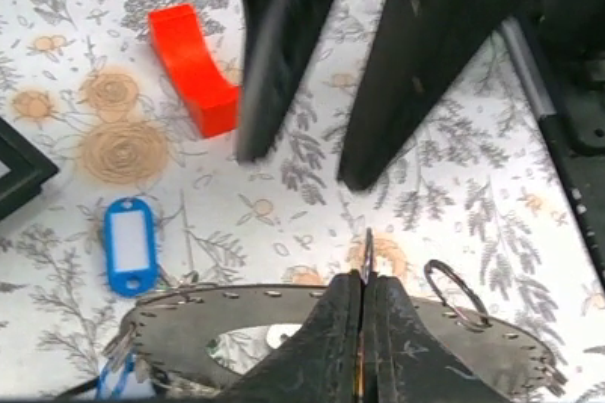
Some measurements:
Q1. Grasp planning: width of the blue-tagged key located at (130, 224) in m? Round it.
A1. 0.02

Q2. how long the blue-tagged key located at (130, 224) is in m? Round it.
A2. 0.05

Q3. Range to the red block in m? Round it.
A3. 0.34

